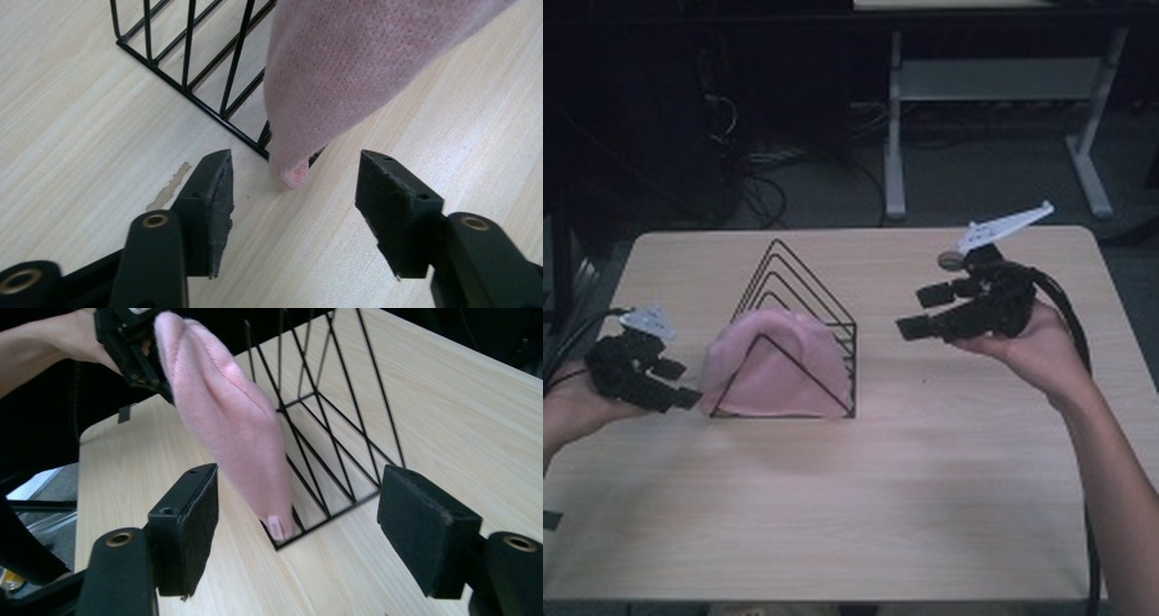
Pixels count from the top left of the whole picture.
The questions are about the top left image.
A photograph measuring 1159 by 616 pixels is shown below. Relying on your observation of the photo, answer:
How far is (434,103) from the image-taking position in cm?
19.5

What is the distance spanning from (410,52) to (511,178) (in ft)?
0.581

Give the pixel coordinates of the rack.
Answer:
(192, 71)

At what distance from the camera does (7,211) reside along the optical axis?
17.2 centimetres

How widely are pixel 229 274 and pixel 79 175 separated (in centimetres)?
11.5

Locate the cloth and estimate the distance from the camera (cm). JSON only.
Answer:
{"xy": [346, 71], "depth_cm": 7.6}

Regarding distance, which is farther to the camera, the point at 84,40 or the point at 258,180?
the point at 84,40

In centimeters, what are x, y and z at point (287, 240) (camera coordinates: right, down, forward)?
(1.0, 5.3, 17.2)

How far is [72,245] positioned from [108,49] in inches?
5.32

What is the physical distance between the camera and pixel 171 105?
19.0cm

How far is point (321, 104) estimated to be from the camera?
89 millimetres

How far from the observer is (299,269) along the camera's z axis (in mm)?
169

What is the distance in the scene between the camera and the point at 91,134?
184 mm

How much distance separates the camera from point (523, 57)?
0.206 m

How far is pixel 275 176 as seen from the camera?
5.99 inches

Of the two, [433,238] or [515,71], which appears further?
[515,71]

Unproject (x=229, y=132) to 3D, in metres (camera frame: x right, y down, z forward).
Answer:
(-0.028, -0.014, 0.186)

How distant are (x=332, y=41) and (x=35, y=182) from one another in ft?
0.662
